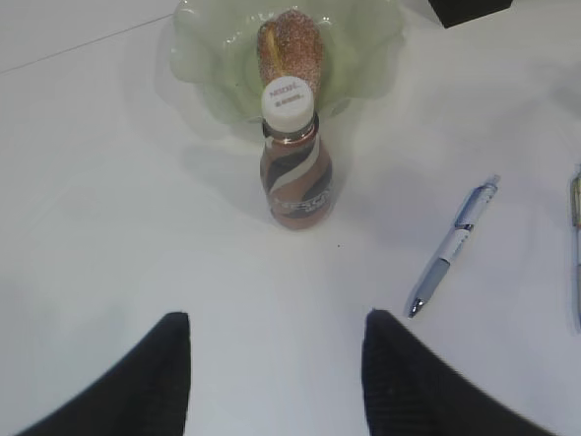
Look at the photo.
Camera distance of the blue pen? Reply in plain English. I'd estimate 16.0 inches.
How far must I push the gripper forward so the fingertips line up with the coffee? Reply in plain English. The coffee: 9.1 inches.
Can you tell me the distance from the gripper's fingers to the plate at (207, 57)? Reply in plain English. Looks like 16.5 inches.
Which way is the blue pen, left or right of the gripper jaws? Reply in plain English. Right, I think.
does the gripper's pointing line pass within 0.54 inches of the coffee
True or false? False
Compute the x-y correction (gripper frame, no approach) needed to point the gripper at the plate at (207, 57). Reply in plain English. It's 2.6 inches left and 1.9 inches up.
